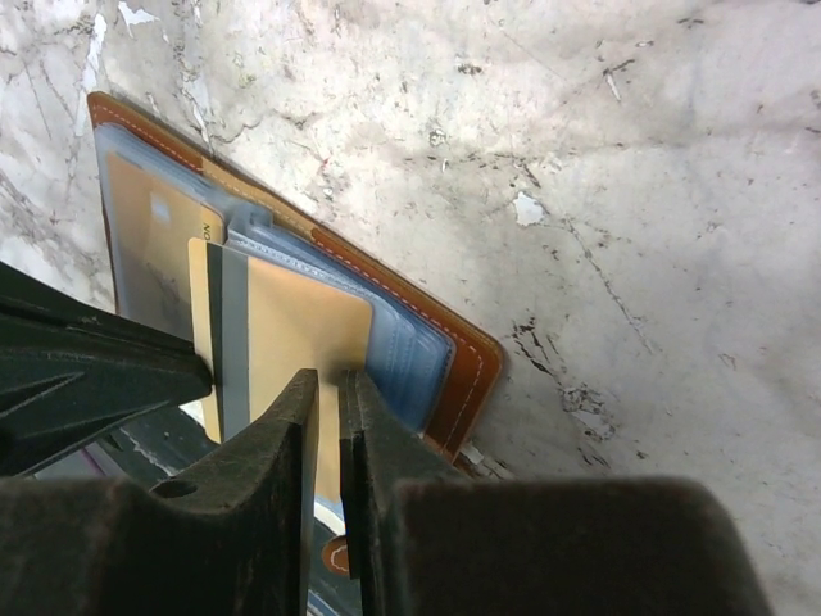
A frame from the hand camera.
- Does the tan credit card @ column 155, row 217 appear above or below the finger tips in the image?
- Above.
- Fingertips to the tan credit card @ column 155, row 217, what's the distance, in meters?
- Around 0.078 m.
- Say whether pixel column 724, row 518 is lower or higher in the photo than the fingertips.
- Lower.
